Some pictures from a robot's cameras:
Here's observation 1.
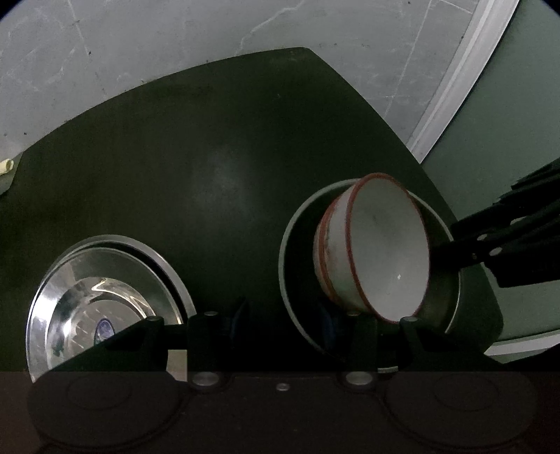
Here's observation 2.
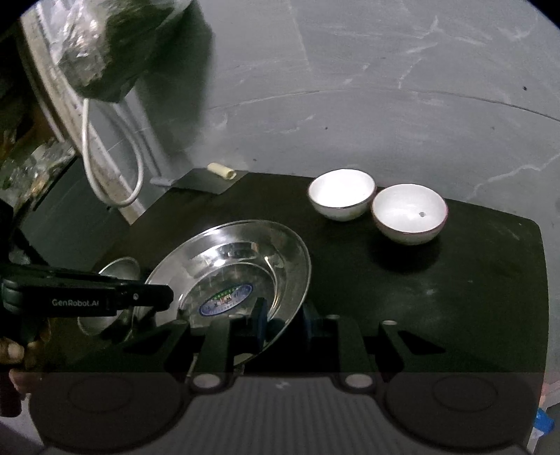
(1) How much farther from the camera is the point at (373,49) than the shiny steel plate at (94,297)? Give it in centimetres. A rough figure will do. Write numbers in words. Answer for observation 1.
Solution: Twenty-two centimetres.
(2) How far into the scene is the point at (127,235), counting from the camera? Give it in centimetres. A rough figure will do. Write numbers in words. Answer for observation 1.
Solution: Twenty-one centimetres.
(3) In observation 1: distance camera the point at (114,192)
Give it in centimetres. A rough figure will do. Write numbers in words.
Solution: Twenty-two centimetres.
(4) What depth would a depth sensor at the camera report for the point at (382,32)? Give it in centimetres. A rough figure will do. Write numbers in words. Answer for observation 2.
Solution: Twenty centimetres.
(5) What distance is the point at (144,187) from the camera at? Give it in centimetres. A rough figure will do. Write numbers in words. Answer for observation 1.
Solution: Twenty-three centimetres.
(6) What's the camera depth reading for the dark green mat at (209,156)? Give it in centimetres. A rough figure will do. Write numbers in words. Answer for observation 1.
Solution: Twenty-four centimetres.
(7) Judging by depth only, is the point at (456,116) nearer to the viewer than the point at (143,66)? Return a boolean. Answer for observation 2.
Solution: True
